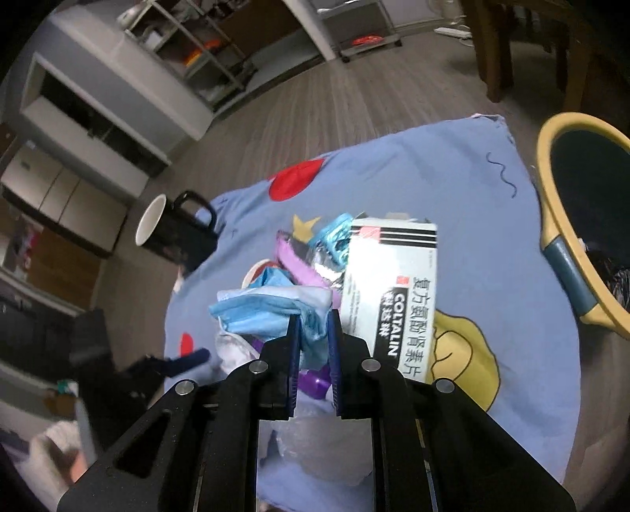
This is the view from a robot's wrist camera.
Operator: Which object, pixel (304,113) or pixel (163,125), has more distance to the camera?
Robot: Pixel (163,125)
Operator: I want to know how far pixel (505,384) is from the camera.
Robot: Approx. 12.3cm
Operator: Length of the straight line joining pixel (304,113) and pixel (325,86)?
Robot: Approx. 22.5cm
Operator: camera to pixel (224,226) distance pls
Robot: Approx. 36.3cm
Operator: Tell me the distance between pixel (137,210) and pixel (163,85).
Robot: Approx. 118.4cm
Operator: Depth estimate for pixel (325,86), please.
Robot: Approx. 92.7cm
Operator: Estimate depth: pixel (137,210).
Robot: Approx. 182.8cm
